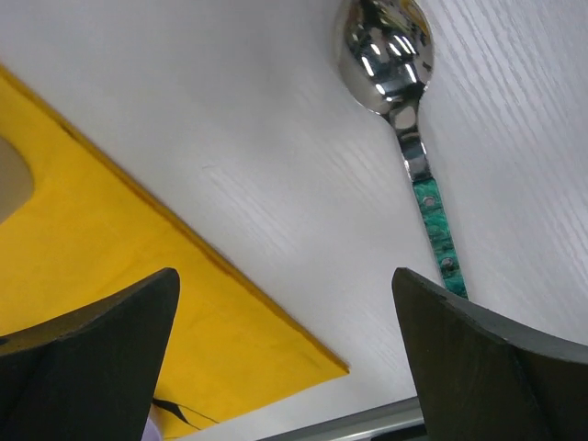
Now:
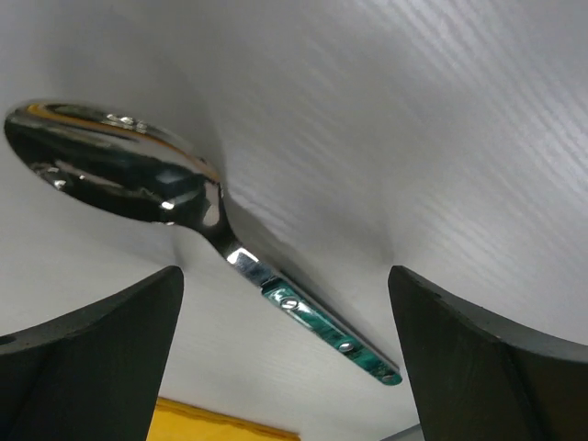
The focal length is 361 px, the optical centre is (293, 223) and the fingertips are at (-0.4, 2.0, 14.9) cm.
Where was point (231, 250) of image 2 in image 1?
[409, 147]
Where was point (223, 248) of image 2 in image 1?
[405, 141]
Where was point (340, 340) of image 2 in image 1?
[446, 253]
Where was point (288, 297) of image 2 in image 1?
[429, 196]
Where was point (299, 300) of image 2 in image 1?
[436, 201]
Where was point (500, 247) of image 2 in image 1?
out of view
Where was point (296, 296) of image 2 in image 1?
[436, 196]
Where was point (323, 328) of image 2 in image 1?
[439, 236]
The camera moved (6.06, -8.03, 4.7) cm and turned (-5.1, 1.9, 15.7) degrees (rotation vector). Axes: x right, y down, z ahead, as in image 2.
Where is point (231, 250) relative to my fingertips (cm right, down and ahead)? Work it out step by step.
Same point in image 1: (409, 147)
Lens distortion: small
Without the rotation = (409, 147) rotated by (5.1, -1.9, -15.7) degrees = (369, 86)
Disparity in y = 86 - 250 = -164 px
Pixels from centre = 86 - 223 = -137 px
Depth = (focal length * move down - pixels from centre * move ahead) / disparity = (361 * (-8.03) - (-137) * 4.7) / (-164) = (-2898.83 - (-643.9)) / (-164) = -2254.93 / (-164) = 13.7 cm
Right of the camera = (x - centre x) * depth / focal length = (231 - 293) * 13.7 / 361 = -2.4 cm
Down from the camera = (y - centre y) * depth / focal length = (250 - 223) * 13.7 / 361 = 1.0 cm
Offset = (right, down, depth) - fingertips = (-2.4, 1.0, 13.7) - (-0.4, 2.0, 14.9) = (-2.0, -1.0, -1.2) cm
Is that point where the fingertips would close? maybe
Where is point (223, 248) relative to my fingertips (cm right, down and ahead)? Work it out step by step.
Same point in image 1: (405, 141)
Lens distortion: small
Without the rotation = (405, 141) rotated by (5.1, -1.9, -15.7) degrees = (364, 81)
Disparity in y = 81 - 248 = -167 px
Pixels from centre = 81 - 223 = -142 px
Depth = (focal length * move down - pixels from centre * move ahead) / disparity = (361 * (-8.03) - (-142) * 4.7) / (-167) = (-2898.83 - (-667.4)) / (-167) = -2231.43 / (-167) = 13.4 cm
Right of the camera = (x - centre x) * depth / focal length = (223 - 293) * 13.4 / 361 = -2.6 cm
Down from the camera = (y - centre y) * depth / focal length = (248 - 223) * 13.4 / 361 = 0.9 cm
Offset = (right, down, depth) - fingertips = (-2.6, 0.9, 13.4) - (-0.4, 2.0, 14.9) = (-2.2, -1.1, -1.5) cm
Is that point where the fingertips would close? no
